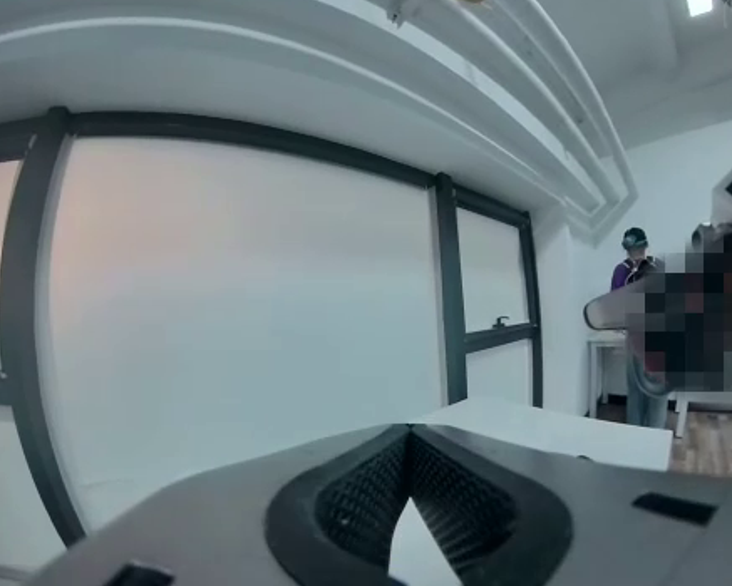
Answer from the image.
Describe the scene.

This is an indoor room with large frosted windows in dark frames and white pipes running along the ceiling. A dark gripper fills the bottom of the view, with a white surface beyond it. On the right, a person in a dark cap and purple top stands in the background, near a blurred, pixelated area.

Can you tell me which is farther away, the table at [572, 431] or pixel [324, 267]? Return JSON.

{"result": "pixel [324, 267]"}

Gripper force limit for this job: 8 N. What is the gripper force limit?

The gripper force limit is 8 N.

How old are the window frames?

I can't tell the age of the window frames from a photo.

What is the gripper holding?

The gripper doesn't appear to be holding anything.

